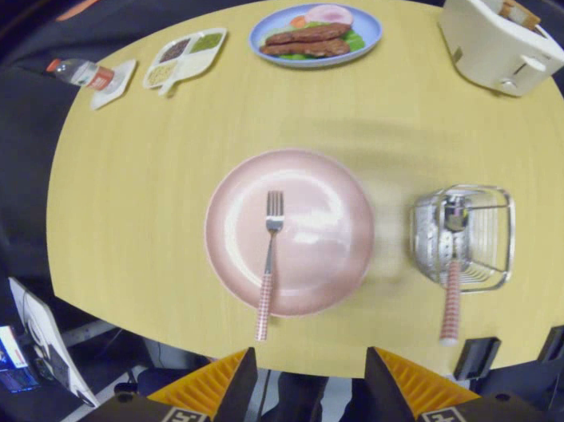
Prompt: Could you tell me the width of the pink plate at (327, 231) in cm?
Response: 19.4 cm.

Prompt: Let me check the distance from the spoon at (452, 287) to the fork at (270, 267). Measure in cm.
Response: 19.2 cm.

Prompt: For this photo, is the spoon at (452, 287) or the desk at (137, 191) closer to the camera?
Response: The spoon.

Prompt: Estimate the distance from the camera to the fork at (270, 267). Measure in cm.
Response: 28.7 cm.

